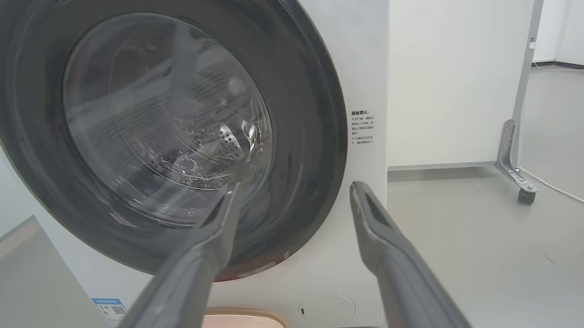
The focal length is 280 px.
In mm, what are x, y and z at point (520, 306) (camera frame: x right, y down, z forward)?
(502, 312, 546)

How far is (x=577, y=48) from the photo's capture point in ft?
6.93

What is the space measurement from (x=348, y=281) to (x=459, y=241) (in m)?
0.46

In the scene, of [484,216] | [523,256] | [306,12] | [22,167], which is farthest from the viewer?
[484,216]

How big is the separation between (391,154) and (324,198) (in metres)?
0.72

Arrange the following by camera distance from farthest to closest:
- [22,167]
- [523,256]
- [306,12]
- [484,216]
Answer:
[484,216], [523,256], [22,167], [306,12]

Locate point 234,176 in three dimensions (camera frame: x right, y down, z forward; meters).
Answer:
(-0.092, 0.021, 0.449)

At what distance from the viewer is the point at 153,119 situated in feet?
1.41

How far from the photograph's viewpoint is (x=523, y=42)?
830 millimetres

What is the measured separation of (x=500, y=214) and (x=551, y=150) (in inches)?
24.31

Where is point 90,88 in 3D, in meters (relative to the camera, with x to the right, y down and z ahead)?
(-0.284, -0.107, 0.406)

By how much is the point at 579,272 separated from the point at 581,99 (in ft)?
5.73

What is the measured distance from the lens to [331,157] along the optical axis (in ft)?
1.21

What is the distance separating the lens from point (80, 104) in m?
0.41

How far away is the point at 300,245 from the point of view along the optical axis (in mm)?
427

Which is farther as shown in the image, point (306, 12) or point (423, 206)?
point (423, 206)

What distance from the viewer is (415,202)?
3.192 ft

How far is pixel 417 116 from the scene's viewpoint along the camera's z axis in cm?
95.8

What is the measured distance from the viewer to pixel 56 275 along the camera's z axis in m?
0.91

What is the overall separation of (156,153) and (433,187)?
0.97 metres

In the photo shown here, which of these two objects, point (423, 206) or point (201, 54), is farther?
point (423, 206)

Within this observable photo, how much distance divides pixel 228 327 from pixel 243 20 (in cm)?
48.7

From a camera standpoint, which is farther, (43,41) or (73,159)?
(73,159)
